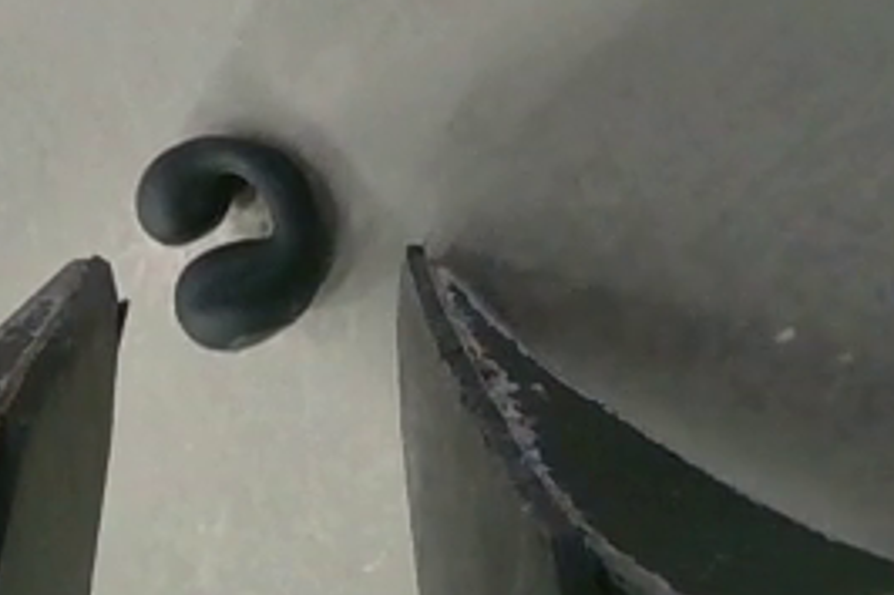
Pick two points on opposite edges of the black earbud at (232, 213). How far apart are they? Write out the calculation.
Physical size ≈ 2.5 cm
Edges: (204, 138), (277, 329)
Size in pixels = √((277 - 204)² + (329 - 138)²) = 204 px
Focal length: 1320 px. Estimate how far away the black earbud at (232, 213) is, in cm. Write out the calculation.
Distance = focal length · physical size / size in pixels = 1320 · 2.5 / 204 = 16.2 cm
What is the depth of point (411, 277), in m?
0.136
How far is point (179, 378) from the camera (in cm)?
19.1
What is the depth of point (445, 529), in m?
0.108
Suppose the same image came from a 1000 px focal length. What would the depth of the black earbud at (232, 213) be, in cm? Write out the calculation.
Distance = focal length · physical size / size in pixels = 1000 · 2.5 / 204 = 12.3 cm
